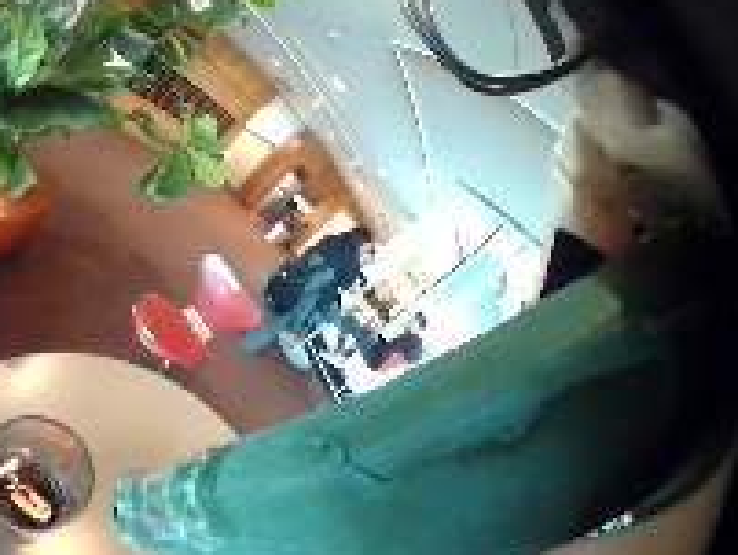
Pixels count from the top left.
Order point (x=251, y=354) and point (x=420, y=152) by distance to the camera: which is closest?
[1] point (x=420, y=152)
[2] point (x=251, y=354)
2

Is the distance from the camera to point (x=56, y=435) greater than the distance to point (x=38, y=365)?
[1] No
[2] Yes
1

depth of point (x=45, y=273)
[1] 181 cm
[2] 90 cm
[3] 45 cm
[4] 365 cm
2

Measure how far point (x=56, y=435) and point (x=38, y=365) are from each other.
[1] 68 cm
[2] 34 cm
2

Give me the depth of point (x=115, y=251).
[1] 164 cm
[2] 87 cm
[3] 576 cm
[4] 307 cm
1

In this picture, how far from the camera is point (x=299, y=299)?
[1] 541 cm
[2] 248 cm
2

